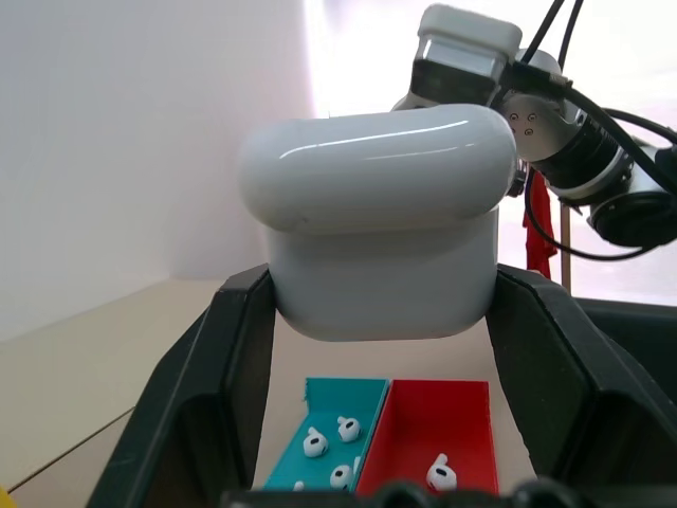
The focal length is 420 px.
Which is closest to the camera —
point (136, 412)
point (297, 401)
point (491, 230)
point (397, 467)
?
point (136, 412)

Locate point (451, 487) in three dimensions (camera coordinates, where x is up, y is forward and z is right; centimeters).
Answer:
(-13.3, 23.9, 6.4)

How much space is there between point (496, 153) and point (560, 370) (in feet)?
0.12

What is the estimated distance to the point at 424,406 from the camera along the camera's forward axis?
12.48 inches

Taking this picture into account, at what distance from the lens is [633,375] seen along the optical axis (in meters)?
0.06

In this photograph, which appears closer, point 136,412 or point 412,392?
point 136,412

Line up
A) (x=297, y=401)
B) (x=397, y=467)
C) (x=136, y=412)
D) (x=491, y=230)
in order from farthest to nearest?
(x=297, y=401) → (x=397, y=467) → (x=491, y=230) → (x=136, y=412)

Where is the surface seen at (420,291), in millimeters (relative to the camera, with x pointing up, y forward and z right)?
(-7, 87, 17)

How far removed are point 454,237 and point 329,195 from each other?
26 millimetres

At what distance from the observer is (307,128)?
0.08 metres

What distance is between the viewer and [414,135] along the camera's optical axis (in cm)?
7.2

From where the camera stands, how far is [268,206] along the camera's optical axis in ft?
0.25

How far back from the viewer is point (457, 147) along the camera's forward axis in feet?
0.23

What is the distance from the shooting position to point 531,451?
73 millimetres

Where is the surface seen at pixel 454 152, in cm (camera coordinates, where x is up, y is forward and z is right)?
(1.7, 7.0, 1.9)

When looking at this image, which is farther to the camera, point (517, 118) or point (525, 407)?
point (517, 118)

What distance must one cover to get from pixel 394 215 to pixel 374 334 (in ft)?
0.10

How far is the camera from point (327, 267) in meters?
0.09

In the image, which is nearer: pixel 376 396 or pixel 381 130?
pixel 381 130

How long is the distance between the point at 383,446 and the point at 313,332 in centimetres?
21.0

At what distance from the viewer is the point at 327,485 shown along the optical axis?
0.861 feet

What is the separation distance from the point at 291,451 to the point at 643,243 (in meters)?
0.31

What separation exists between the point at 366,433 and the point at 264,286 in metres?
0.26
